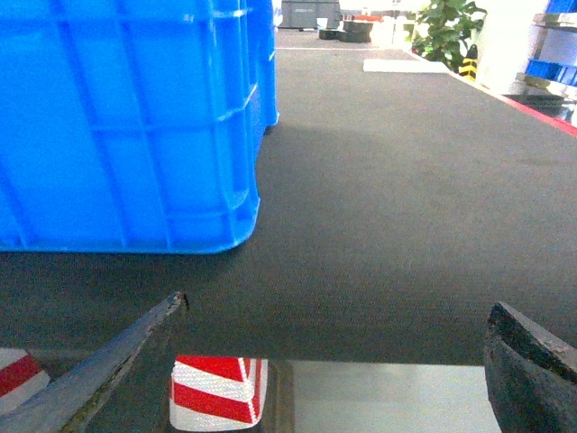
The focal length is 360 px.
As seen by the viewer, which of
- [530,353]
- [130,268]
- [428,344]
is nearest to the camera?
[530,353]

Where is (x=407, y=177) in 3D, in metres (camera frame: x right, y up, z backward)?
(0.114, 0.047, -0.364)

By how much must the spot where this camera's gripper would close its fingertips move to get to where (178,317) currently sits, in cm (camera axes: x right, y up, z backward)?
(-4.0, -0.3, 0.4)

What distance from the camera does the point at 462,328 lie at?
21.2cm

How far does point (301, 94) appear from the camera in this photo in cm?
70.3

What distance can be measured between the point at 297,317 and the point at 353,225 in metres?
0.094

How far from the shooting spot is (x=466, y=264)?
244 mm

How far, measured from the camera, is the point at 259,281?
231 mm

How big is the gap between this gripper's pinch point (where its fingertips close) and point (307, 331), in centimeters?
11.8

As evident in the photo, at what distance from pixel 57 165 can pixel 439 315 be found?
24.2 centimetres

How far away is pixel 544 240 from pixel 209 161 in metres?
0.249

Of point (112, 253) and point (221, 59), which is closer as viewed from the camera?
point (221, 59)

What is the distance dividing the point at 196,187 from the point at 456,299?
175 millimetres

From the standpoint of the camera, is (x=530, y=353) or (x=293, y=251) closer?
(x=530, y=353)

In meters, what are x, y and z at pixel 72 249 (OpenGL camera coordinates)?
(-0.150, -0.017, -0.242)

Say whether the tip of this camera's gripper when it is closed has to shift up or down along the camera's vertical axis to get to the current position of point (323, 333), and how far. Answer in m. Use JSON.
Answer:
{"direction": "down", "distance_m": 0.042}

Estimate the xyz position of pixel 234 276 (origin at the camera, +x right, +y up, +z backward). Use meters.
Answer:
(-0.039, -0.034, -0.233)

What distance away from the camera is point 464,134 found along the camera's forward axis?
0.493m

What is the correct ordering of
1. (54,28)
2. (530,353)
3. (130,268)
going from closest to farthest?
(530,353) → (54,28) → (130,268)

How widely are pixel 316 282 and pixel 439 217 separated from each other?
12.7 centimetres

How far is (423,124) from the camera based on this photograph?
20.93 inches

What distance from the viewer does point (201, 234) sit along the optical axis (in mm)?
237

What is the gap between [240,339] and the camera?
0.210m

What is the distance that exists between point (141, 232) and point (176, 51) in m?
0.115

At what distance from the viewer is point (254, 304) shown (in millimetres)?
220

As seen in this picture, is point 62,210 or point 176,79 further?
point 62,210

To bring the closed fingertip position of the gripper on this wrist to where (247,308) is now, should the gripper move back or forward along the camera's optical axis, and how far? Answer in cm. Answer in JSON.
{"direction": "forward", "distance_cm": 11.7}
